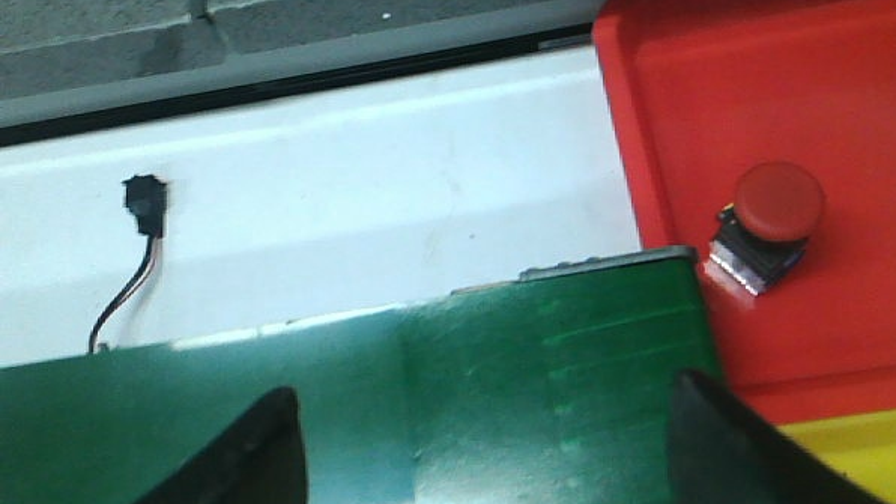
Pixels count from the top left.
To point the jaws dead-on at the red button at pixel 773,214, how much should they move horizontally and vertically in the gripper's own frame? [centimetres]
Right: 12.4 centimetres, down: 3.4 centimetres
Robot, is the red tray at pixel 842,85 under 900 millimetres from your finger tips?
Yes
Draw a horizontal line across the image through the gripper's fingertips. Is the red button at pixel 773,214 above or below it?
Above
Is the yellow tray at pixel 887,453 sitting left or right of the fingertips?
Right
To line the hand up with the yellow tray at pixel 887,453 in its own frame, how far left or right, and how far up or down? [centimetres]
Right: 18.5 centimetres, down: 14.5 centimetres
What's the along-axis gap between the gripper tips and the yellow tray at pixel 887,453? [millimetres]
190 millimetres
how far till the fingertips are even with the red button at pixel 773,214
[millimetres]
207 millimetres
